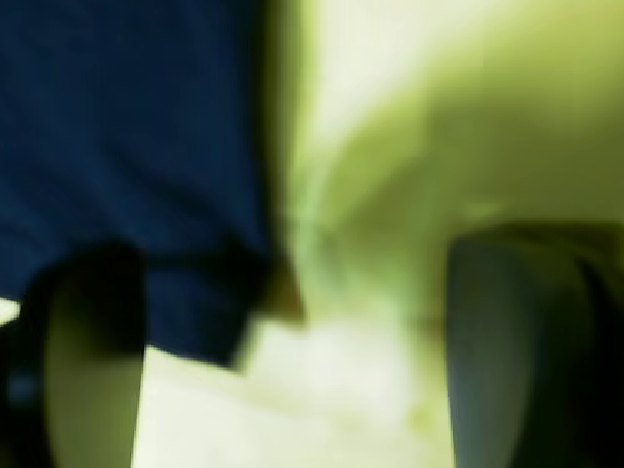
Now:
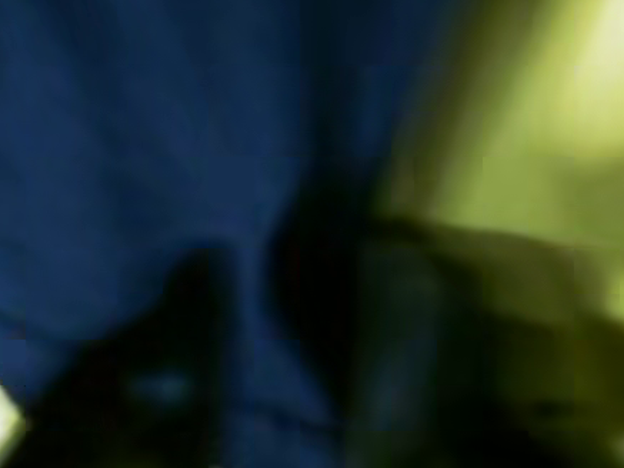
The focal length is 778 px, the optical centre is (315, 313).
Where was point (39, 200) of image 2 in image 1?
out of view
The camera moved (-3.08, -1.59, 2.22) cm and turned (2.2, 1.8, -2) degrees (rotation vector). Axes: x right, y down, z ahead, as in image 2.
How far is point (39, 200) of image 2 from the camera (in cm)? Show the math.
In image 1: out of view, so can't triangulate
Depth ≈ 13.7 cm
